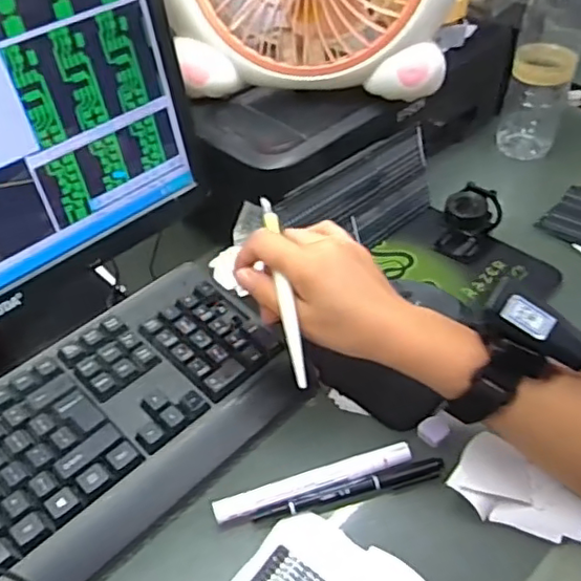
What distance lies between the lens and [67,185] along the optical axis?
19.01 inches

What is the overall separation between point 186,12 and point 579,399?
1.403ft

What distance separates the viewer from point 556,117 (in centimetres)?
73.6

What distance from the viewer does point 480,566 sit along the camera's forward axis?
403mm

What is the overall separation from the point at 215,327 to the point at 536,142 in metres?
0.48

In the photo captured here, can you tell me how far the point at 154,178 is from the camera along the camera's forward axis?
533mm

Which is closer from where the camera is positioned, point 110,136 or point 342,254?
point 342,254

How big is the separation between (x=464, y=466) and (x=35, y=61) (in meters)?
0.40

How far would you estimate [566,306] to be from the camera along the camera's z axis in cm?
63.2

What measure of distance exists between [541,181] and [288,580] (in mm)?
599

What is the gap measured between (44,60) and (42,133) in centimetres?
5.0

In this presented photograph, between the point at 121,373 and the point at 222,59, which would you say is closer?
the point at 121,373

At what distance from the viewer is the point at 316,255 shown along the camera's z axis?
42.0 centimetres

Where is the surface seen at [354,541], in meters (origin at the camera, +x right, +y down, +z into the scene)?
(0.042, 0.164, 0.409)

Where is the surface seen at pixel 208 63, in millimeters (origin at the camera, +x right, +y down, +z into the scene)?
(-72, -198, 553)

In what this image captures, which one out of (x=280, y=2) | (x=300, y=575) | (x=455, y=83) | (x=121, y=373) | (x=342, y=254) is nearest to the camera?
(x=300, y=575)

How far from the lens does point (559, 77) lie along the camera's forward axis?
0.69 m

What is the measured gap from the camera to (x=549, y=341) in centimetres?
38.5

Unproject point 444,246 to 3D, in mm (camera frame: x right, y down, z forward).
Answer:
(154, -44, 636)

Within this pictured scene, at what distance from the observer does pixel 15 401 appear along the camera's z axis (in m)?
0.46

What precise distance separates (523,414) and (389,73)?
1.057ft

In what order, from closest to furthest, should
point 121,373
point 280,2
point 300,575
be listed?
point 300,575
point 121,373
point 280,2

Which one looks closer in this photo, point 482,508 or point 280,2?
point 482,508
